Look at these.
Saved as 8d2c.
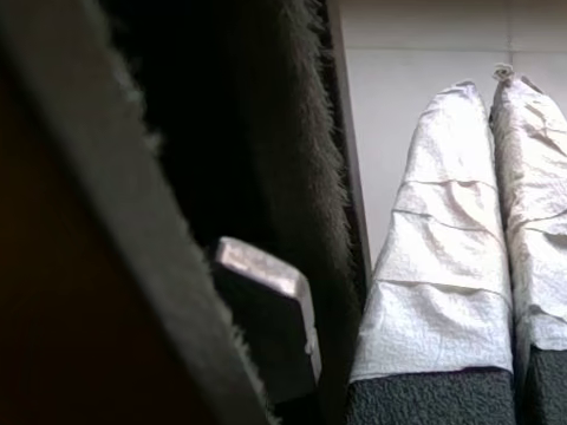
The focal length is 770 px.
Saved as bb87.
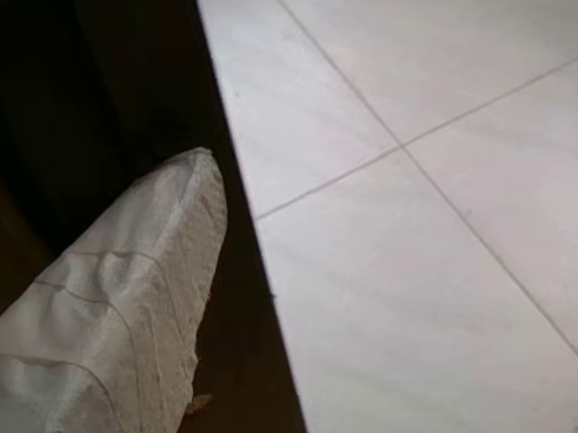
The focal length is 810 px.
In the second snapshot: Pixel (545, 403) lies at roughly 1.16 meters from the camera.
